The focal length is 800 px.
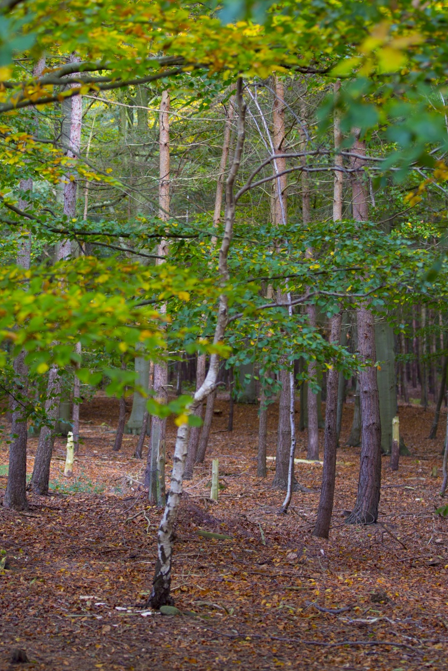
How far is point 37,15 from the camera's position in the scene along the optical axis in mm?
3194

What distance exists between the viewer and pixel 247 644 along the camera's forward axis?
7.23 m

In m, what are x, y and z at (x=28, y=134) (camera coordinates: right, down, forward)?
(-1.85, -1.91, 7.40)

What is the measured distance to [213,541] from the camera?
39.8ft

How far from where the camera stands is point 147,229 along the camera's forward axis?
29.5 ft

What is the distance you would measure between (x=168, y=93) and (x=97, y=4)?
421 inches

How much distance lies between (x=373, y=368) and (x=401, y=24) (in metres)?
10.8

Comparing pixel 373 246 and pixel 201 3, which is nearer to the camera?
pixel 201 3

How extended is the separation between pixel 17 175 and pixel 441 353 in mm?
21816

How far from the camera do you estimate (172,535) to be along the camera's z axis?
24.2ft

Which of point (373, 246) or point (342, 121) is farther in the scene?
point (373, 246)

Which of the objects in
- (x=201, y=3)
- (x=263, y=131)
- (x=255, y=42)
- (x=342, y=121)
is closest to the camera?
(x=342, y=121)

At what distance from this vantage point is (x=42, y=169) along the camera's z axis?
8129 millimetres

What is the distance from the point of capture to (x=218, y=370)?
24.1 ft

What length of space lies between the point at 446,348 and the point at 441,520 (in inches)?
528

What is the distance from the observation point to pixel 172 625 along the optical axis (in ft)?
24.8

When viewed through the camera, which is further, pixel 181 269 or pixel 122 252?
pixel 122 252

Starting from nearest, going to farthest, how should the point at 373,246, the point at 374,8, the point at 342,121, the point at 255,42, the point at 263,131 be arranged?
the point at 342,121, the point at 374,8, the point at 255,42, the point at 373,246, the point at 263,131

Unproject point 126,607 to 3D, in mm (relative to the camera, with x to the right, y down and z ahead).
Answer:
(-972, 2703, 8052)

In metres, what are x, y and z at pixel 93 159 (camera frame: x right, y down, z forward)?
(-3.15, -4.26, 18.93)

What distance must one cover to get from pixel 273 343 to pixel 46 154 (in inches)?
137

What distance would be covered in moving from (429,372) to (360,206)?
30.6m

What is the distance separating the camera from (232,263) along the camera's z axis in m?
8.35
